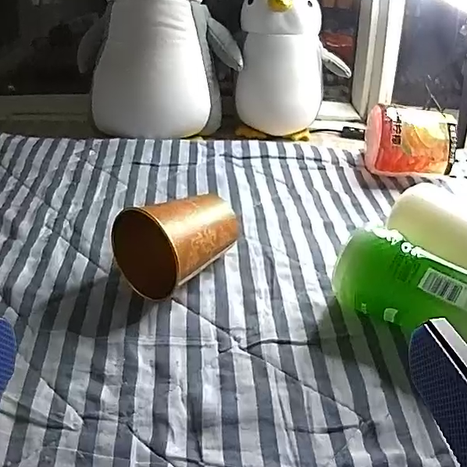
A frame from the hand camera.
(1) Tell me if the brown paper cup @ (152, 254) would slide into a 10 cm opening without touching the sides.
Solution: yes
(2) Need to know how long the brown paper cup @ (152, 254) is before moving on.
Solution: about 10.0 cm
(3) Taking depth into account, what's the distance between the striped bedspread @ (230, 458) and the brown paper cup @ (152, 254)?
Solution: about 18.5 cm
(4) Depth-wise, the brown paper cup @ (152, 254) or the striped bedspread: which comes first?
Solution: the striped bedspread
